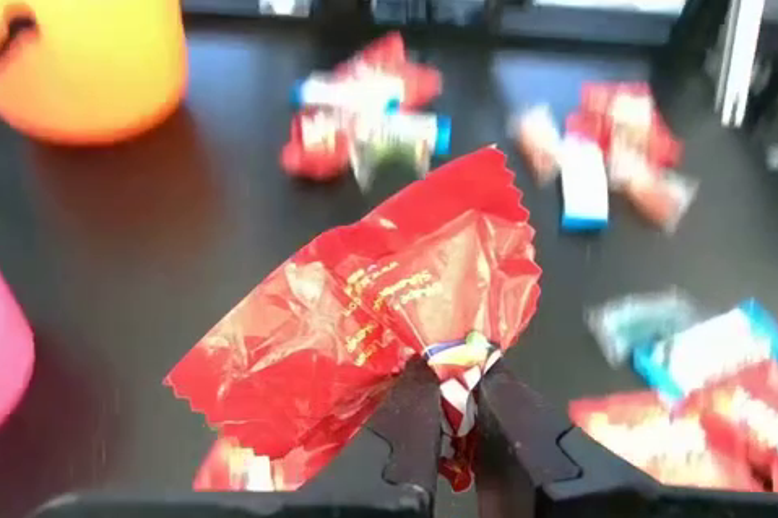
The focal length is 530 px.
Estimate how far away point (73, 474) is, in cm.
25.9
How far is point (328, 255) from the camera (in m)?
0.11
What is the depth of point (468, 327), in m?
0.10
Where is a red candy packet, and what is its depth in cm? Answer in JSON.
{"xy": [411, 283], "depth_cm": 10.0}
